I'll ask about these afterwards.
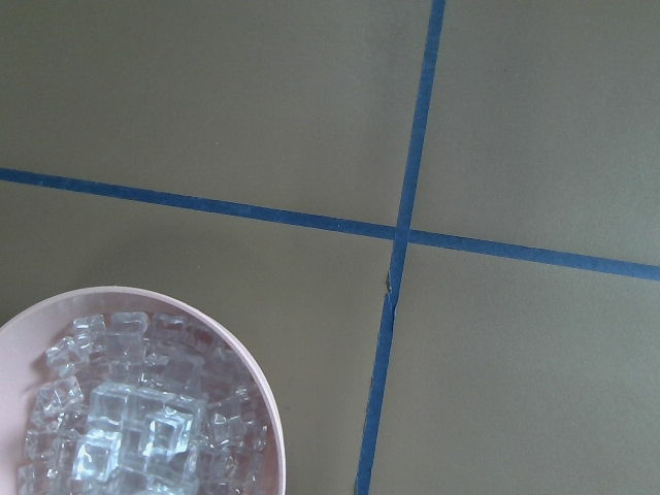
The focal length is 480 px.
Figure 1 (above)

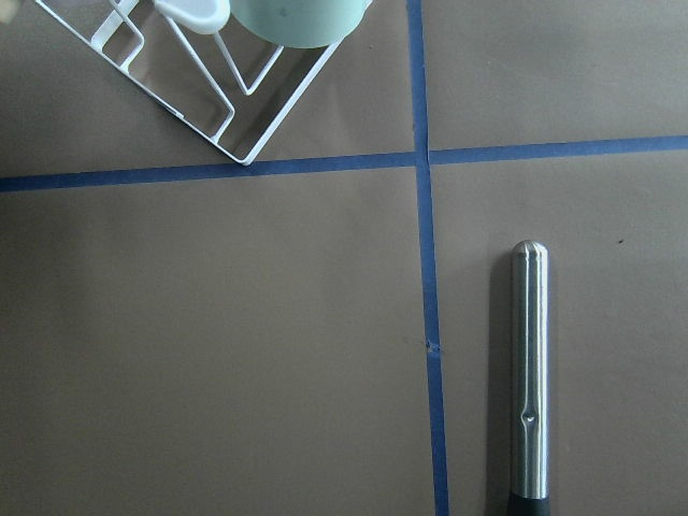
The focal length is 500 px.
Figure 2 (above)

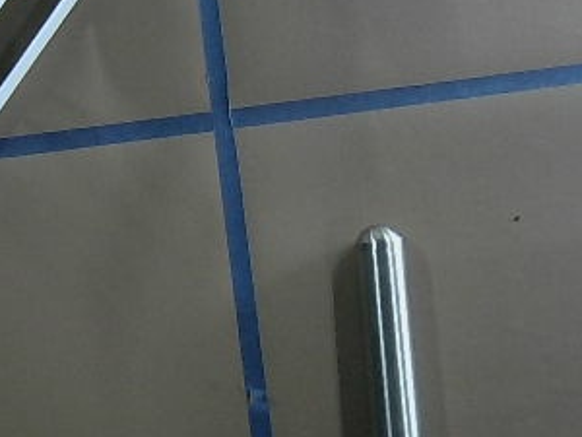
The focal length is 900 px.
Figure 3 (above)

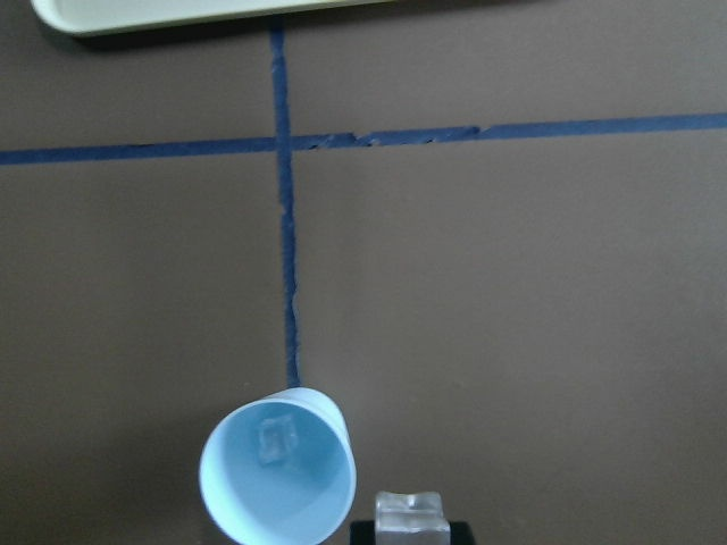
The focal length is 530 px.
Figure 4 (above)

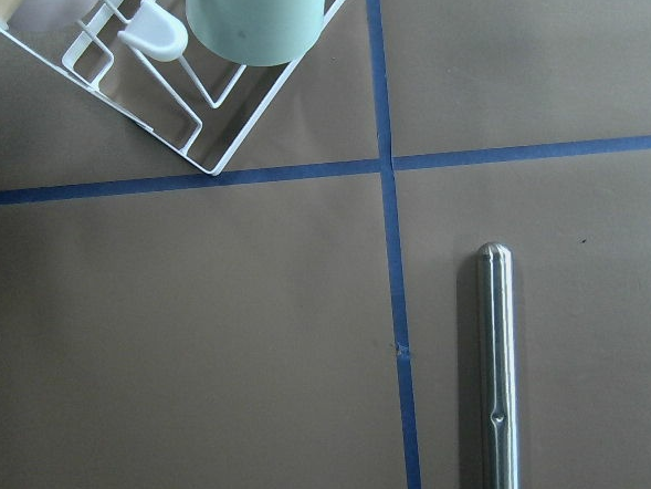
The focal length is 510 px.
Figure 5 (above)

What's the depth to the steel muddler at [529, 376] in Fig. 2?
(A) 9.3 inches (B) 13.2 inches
B
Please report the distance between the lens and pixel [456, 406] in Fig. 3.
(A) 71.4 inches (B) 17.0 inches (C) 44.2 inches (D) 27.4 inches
B
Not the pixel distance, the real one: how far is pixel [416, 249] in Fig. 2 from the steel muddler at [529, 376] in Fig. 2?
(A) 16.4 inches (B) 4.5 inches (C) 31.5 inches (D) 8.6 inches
B
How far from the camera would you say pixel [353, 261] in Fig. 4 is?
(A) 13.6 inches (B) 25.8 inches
A
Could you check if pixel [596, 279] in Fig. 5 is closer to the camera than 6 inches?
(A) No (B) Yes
A
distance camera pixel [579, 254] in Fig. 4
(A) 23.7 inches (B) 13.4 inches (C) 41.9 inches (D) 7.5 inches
B
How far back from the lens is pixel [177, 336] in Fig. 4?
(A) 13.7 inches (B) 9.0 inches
A
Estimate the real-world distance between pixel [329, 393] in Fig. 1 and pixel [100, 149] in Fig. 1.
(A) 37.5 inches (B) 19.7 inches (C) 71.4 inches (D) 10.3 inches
D
